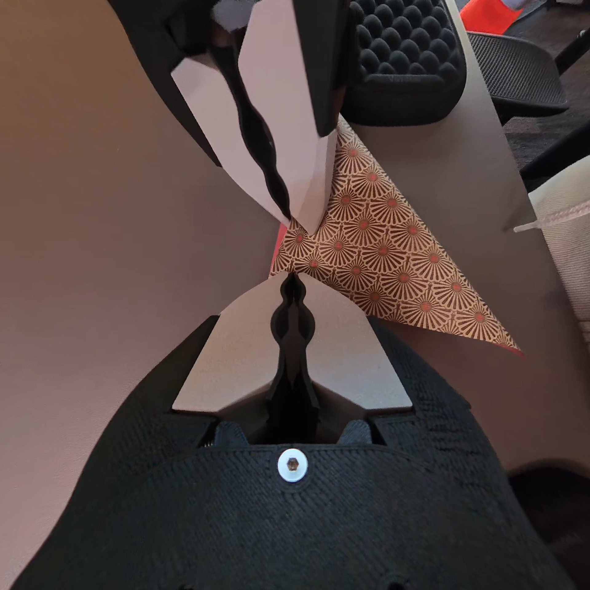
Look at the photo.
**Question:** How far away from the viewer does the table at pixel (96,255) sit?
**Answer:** The depth is 13.4 cm.

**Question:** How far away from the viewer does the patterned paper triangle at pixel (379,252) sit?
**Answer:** The depth is 13.2 cm.

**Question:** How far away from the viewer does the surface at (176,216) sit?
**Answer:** The depth is 14.5 cm.

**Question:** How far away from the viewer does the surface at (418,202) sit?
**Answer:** The depth is 17.2 cm.

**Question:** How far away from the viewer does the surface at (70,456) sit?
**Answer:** The depth is 11.1 cm.

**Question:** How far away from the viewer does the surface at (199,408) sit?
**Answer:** The depth is 6.4 cm.

